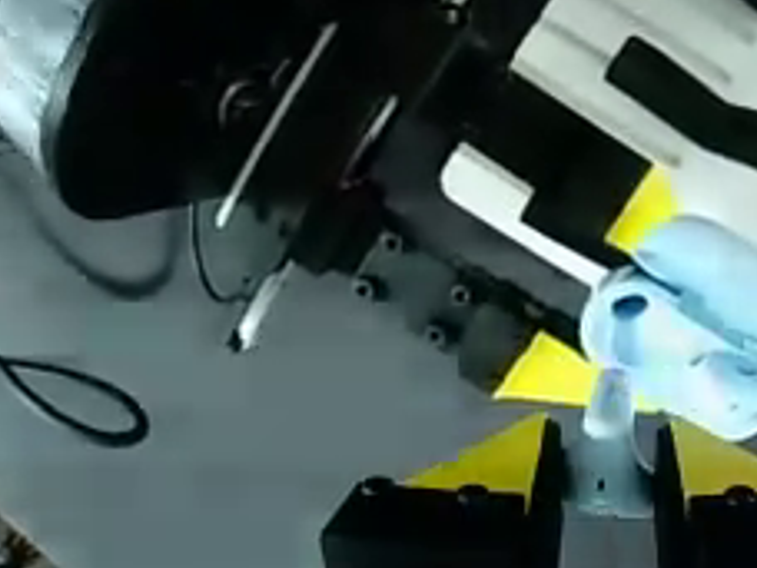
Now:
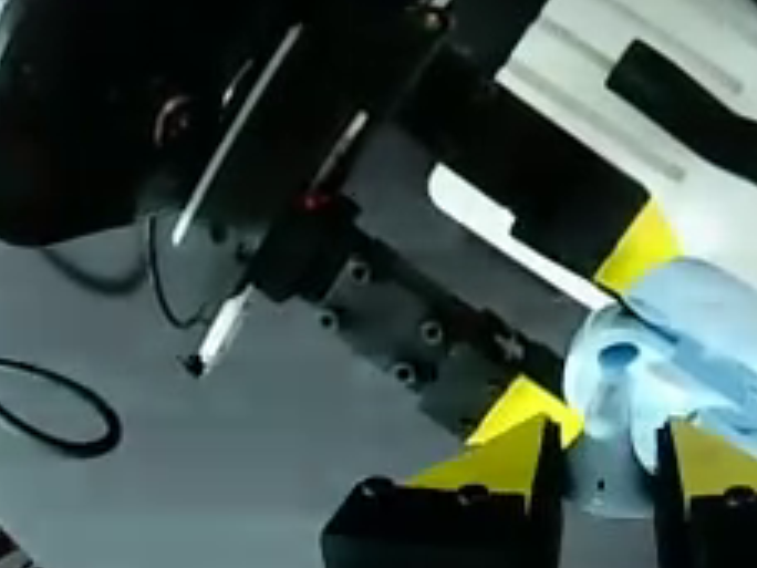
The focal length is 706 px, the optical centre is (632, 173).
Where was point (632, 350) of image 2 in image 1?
[642, 301]
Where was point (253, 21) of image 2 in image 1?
[294, 20]
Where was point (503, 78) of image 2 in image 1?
[515, 68]
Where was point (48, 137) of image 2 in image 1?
[128, 111]
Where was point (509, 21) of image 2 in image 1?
[517, 19]
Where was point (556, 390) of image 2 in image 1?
[574, 342]
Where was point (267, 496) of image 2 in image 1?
[290, 486]
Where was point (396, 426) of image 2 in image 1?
[415, 411]
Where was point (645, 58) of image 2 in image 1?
[641, 52]
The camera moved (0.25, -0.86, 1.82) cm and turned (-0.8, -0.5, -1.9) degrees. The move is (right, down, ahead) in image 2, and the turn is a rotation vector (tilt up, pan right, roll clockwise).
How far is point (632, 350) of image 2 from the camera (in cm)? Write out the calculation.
Match in image 1: (642, 301)
Lens distortion: small
Without the rotation = (642, 301) rotated by (0.8, 0.5, 1.9) degrees = (644, 291)
Shift in y = 291 - 350 = -59 px
Pixels from centre = 291 - 173 = 118 px
Depth = (focal length * move down - pixels from centre * move ahead) / shift = (706 * (-0.86) - 118 * 1.82) / (-59) = (-607.16 - 214.76) / (-59) = -821.92 / (-59) = 13.9 cm
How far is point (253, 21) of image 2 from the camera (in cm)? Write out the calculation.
Match in image 1: (294, 20)
Lens distortion: too large to triangulate
Depth ~ 11.4 cm
